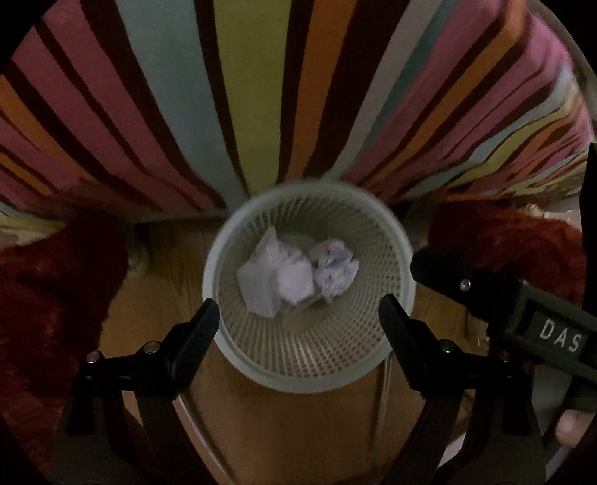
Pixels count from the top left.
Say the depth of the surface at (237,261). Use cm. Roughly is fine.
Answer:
The depth is 30 cm.
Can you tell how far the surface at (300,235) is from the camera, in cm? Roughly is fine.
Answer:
38 cm or so.
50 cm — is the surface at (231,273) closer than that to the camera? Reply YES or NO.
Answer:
YES
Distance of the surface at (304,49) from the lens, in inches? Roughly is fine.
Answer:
About 3 in.
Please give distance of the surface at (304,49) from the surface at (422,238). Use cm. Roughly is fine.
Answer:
Looks like 44 cm.
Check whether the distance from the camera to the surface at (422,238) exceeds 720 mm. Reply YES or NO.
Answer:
NO
